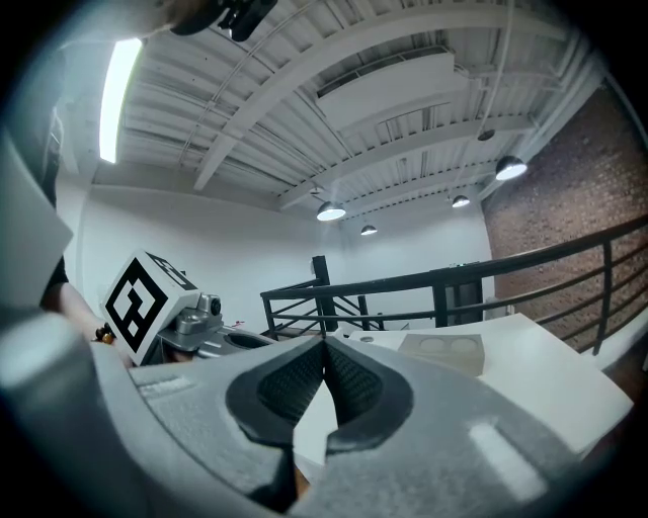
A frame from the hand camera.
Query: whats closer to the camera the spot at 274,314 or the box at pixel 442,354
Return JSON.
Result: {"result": "box at pixel 442,354"}
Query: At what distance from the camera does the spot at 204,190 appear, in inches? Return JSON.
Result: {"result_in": 77.7}
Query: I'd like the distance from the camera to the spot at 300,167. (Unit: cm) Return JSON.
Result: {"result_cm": 246.6}
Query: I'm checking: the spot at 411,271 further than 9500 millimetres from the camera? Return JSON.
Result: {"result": false}
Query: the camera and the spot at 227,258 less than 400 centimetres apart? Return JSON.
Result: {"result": true}
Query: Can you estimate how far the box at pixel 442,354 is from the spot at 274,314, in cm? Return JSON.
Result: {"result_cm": 134.4}
